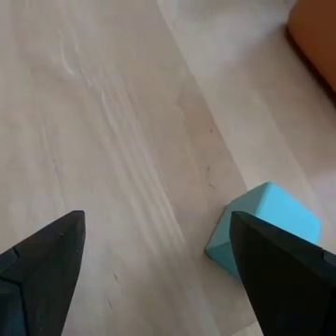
Question: Tell me how much farther the gripper must advance to line up with the cube at (286, 213). Report lengths in millimeters. Number only.
Answer: 12

Question: Where does the cube at (286, 213) sit laterally compared with the fingertips, in millimeters? Number only. Count right as positive.
Answer: +53

